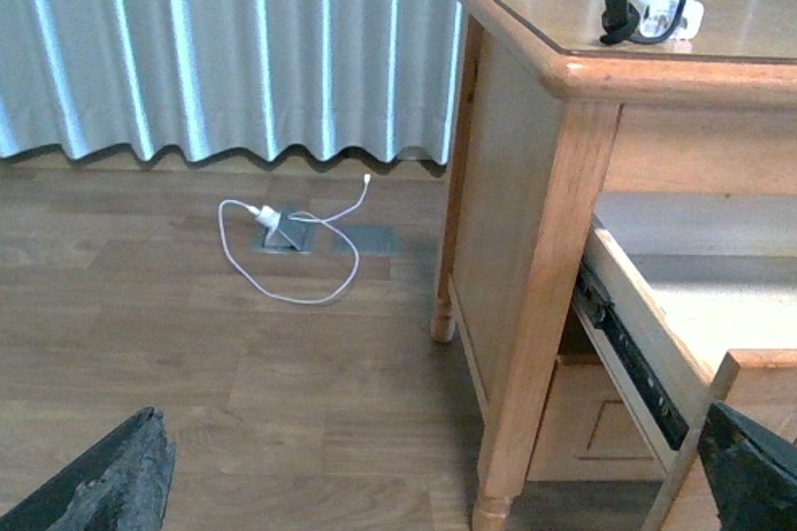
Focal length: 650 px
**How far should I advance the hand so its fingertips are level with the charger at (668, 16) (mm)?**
380 mm

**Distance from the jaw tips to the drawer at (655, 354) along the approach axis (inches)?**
9.6 in

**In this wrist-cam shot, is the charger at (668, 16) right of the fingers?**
yes

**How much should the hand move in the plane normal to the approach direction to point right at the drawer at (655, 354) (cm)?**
right by 16.8 cm, down by 14.9 cm

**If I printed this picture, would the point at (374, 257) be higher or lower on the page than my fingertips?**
higher

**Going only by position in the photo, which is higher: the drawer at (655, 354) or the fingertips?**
the drawer at (655, 354)

